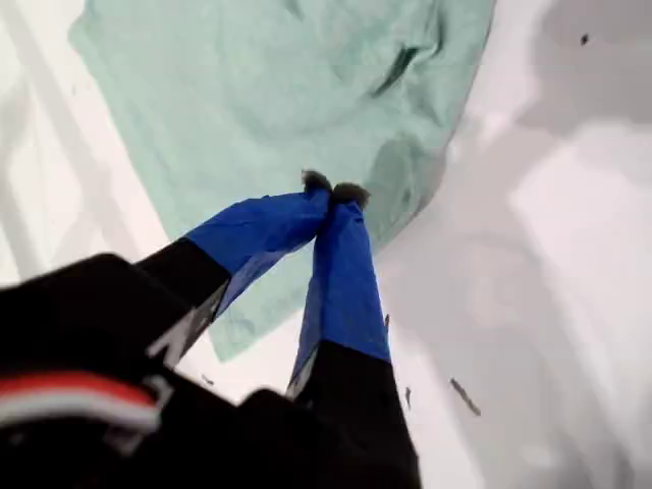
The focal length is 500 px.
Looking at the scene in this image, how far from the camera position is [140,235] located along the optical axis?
0.385 metres

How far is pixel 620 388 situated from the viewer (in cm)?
19.1

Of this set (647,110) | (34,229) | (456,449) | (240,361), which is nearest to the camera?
(647,110)

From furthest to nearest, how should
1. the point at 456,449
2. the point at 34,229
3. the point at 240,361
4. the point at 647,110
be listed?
the point at 34,229 > the point at 240,361 > the point at 456,449 > the point at 647,110

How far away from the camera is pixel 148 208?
371 mm

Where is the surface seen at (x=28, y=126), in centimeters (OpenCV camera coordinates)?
(-28.2, -11.3, 48.3)

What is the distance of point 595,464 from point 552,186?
0.110 metres

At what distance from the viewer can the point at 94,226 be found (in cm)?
43.3

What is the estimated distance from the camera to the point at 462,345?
0.225 m

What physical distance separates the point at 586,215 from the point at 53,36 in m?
0.441

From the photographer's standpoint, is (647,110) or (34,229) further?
(34,229)

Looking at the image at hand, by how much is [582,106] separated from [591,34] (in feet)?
0.088

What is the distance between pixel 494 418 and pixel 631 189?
0.359 feet

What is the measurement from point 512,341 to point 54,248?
437 millimetres

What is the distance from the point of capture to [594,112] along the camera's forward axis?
0.191 m

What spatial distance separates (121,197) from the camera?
395mm

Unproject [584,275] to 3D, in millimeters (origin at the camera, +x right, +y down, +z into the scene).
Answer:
(101, 12, 195)

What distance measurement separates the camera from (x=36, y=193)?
1.609 ft

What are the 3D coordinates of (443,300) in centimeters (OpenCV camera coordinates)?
(5.5, 2.5, 22.9)

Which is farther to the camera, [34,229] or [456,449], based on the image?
[34,229]

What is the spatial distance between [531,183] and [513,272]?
3.7cm

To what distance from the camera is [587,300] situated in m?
0.195
